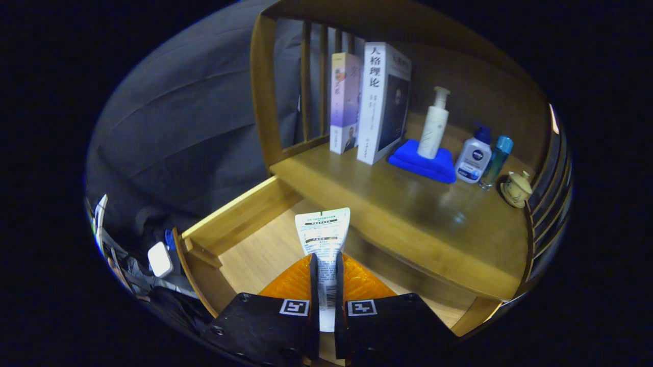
Q: How far off is the pulled-out wooden drawer @ column 240, row 216 from the folded blue cloth @ column 423, row 163?
A. 137.0 cm B. 68.4 cm C. 17.1 cm D. 34.2 cm
A: D
Q: Need depth of the folded blue cloth @ column 423, row 163 from the camera.
A. 15.9 cm B. 26.5 cm
A: B
Q: camera to the white pump bottle @ column 434, row 125 distance pls
A. 25.0 cm B. 16.6 cm
A: A
Q: Tell me whether the spot at column 336, row 142 is closer to the camera than the pulled-out wooden drawer @ column 240, row 216.
A. Yes B. No
A: B
Q: How far from the camera would you say the spot at column 405, row 116 is?
A. 17.1 cm B. 10.0 cm C. 29.4 cm
A: C
Q: Can you tell how far the spot at column 306, row 156 is from the camera?
A. 31.5 cm B. 17.8 cm
A: A
